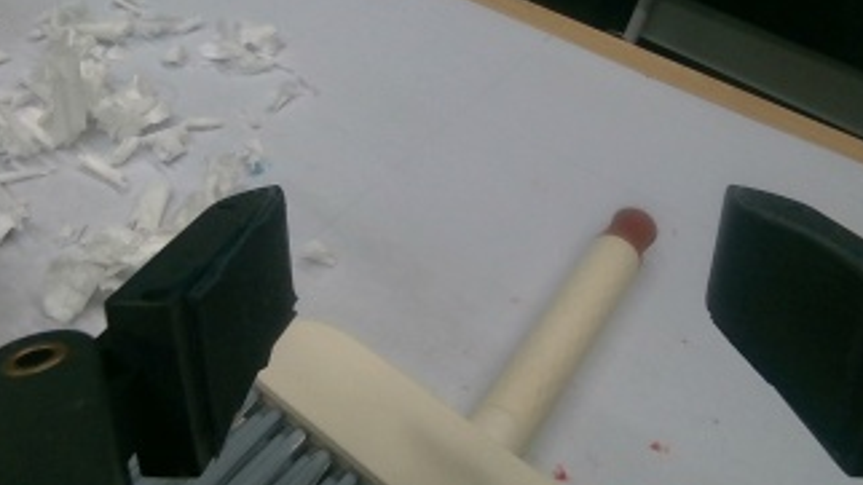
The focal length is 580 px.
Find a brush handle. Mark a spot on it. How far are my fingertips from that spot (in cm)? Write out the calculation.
Where the fingertips would meet: pixel (500, 248), depth ≈ 11.2 cm
Brush handle: pixel (521, 397), depth ≈ 20.0 cm
Forward = object depth - fingertip depth = 20.0 - 11.2 = 8.8 cm
Right of the fingertips ≈ 1.4 cm
Down from the fingertips ≈ 5.8 cm
Total distance = √(forward² + right² + down²) = √(8.8² + 1.4² + 5.8²) = 10.6 cm
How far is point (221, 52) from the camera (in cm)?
33.6
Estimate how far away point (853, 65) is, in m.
1.429
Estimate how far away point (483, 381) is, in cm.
21.1
